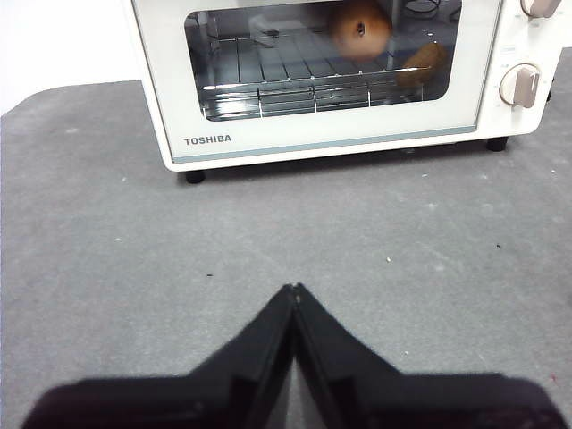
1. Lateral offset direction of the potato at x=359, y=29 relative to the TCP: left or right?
right
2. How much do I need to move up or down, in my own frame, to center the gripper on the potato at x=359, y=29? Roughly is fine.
up 10 cm
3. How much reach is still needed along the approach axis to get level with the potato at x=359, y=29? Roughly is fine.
27 cm
